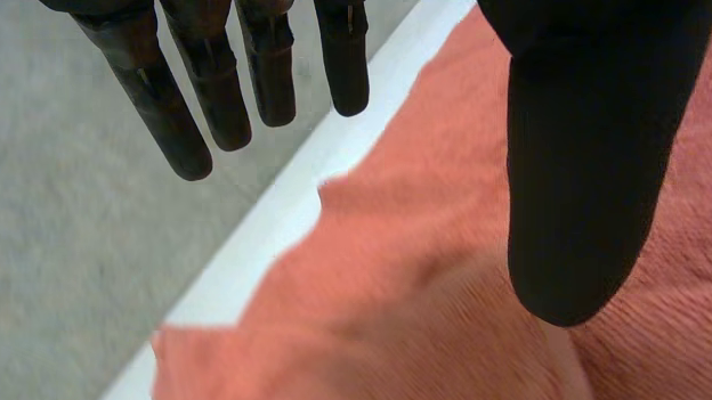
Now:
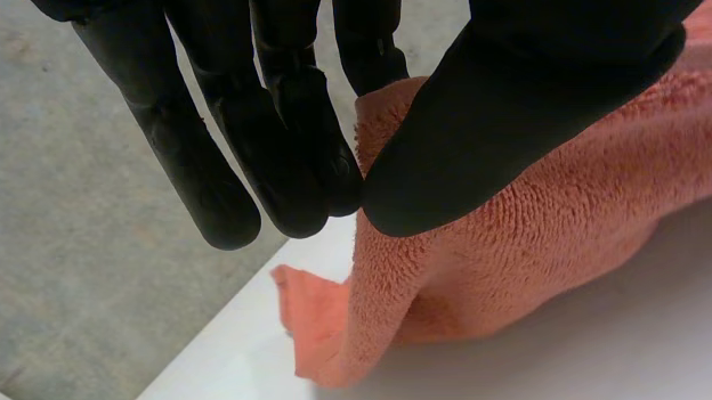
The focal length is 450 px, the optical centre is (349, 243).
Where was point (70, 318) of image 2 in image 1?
out of view
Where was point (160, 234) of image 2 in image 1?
[17, 310]
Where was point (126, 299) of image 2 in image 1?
out of view
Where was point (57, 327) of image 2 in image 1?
out of view
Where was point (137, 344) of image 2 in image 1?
out of view
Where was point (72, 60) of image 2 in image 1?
out of view
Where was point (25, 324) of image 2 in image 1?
out of view
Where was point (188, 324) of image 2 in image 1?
out of view
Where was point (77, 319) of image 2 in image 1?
out of view
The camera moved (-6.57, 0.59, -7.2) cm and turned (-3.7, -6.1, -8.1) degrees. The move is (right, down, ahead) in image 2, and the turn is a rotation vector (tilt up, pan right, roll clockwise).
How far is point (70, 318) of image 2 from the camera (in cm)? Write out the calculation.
Same point in image 1: out of view, so can't triangulate
Depth ≈ 58.2 cm
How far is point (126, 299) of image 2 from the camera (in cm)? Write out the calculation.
Same point in image 1: out of view, so can't triangulate
Depth ≈ 60.9 cm
